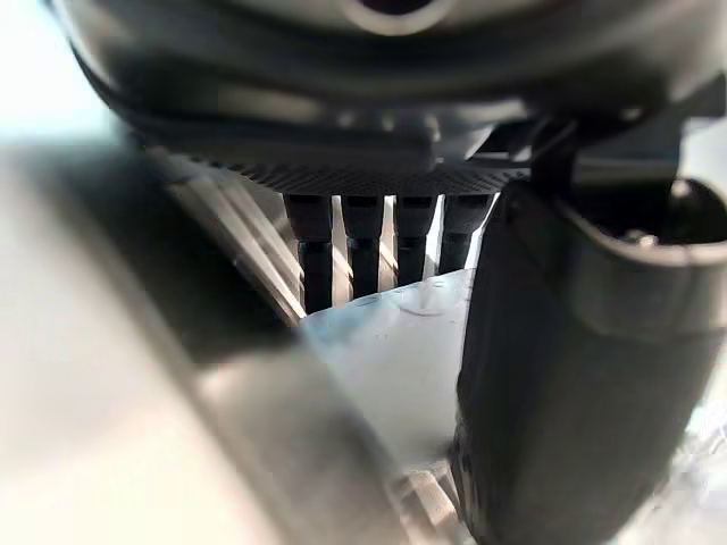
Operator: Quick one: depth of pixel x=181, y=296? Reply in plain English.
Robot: It's 7 cm away.
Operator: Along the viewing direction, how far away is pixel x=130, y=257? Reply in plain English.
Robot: Maybe 7 cm.
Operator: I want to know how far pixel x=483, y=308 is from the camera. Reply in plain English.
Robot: The depth is 6 cm.
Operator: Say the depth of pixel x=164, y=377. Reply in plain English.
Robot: That's 6 cm.
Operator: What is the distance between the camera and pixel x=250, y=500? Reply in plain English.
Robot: It's 7 cm away.
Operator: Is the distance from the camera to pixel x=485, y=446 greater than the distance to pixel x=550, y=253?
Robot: Yes.
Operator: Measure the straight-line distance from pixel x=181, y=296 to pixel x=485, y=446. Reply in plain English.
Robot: It comes to 7 cm.
